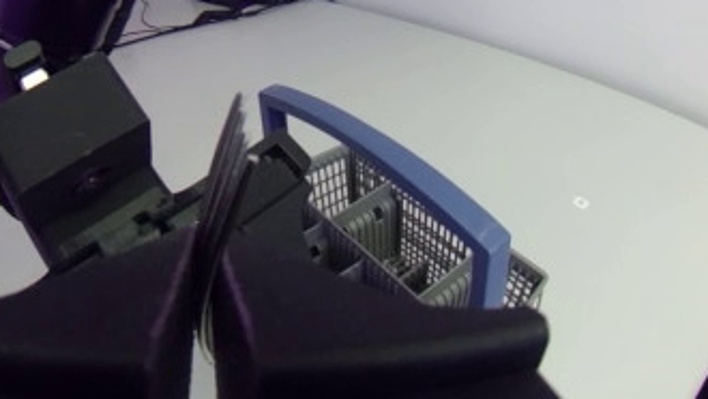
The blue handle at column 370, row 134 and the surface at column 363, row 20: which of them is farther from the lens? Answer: surface at column 363, row 20
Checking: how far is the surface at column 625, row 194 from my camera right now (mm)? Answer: 514
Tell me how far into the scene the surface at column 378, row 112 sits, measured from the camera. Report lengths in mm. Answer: 681
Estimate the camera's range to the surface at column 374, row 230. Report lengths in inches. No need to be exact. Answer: 16
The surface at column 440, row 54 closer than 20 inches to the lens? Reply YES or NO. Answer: NO
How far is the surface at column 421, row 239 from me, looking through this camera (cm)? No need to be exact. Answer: 41
